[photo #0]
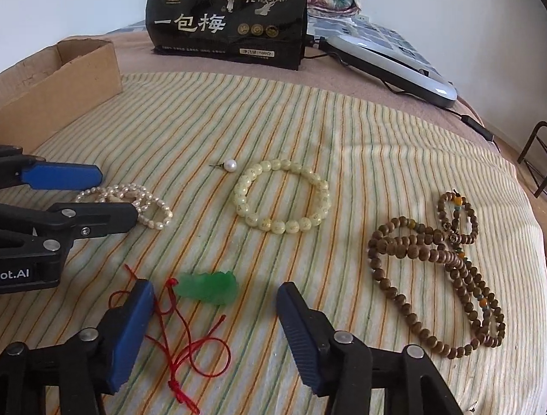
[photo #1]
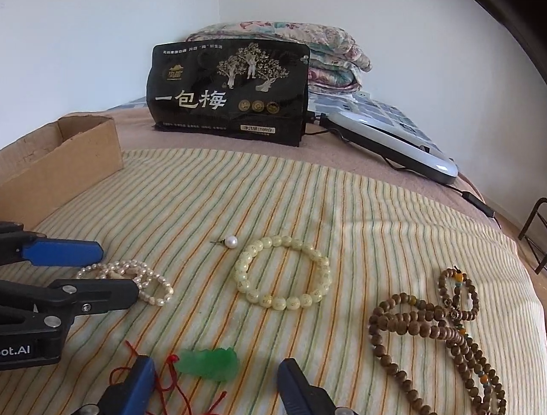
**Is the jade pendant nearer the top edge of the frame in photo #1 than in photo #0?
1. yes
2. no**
2.

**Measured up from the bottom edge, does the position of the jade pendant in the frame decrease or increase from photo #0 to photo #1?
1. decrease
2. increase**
1.

